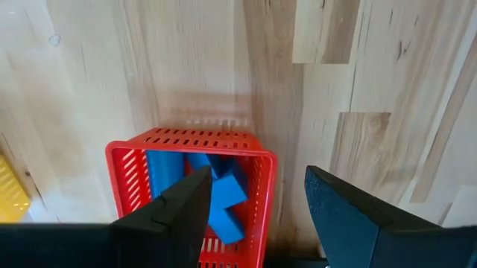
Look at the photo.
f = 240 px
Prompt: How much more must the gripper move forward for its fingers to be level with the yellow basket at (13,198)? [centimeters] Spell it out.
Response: Ten centimetres.

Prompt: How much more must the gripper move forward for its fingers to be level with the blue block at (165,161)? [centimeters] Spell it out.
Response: Eight centimetres.

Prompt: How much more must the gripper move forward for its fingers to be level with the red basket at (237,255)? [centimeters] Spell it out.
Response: Nine centimetres.

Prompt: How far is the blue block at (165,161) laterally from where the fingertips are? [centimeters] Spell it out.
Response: Left by seven centimetres.

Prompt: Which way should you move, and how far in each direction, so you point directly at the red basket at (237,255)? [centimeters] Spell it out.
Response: Left by one centimetre / down by fourteen centimetres.

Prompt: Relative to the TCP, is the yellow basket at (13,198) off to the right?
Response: No.

